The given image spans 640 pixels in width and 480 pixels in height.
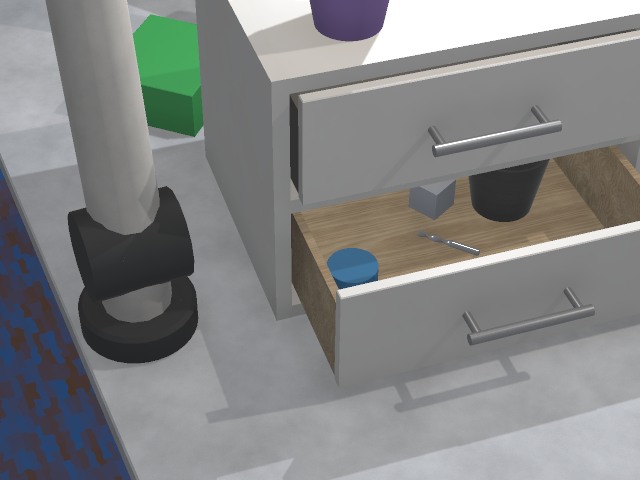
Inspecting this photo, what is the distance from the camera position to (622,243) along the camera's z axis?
1.203m

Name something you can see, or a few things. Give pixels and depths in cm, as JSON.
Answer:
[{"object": "cylinder", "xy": [353, 267], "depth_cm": 128.6}, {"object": "block", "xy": [433, 198], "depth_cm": 136.2}]

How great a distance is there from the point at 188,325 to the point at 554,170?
45.2 cm

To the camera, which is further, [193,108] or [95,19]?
[193,108]

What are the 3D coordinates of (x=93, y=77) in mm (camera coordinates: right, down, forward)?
(-189, -136, 1102)

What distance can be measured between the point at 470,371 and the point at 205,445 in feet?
0.854

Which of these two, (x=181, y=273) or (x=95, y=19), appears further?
(x=181, y=273)

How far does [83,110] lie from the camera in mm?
1119

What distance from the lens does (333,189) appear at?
119.0cm

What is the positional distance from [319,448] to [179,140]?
1.559 ft

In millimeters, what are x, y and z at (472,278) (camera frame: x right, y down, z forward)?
(135, 34, 1167)

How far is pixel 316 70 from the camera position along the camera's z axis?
3.669ft

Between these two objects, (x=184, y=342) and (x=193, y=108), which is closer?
(x=184, y=342)

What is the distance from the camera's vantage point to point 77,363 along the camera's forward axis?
7.722 ft

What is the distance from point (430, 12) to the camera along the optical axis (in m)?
1.187

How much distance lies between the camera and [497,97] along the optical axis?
1.182 meters

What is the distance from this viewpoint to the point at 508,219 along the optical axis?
1.374 m

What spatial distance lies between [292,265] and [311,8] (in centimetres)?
26.7
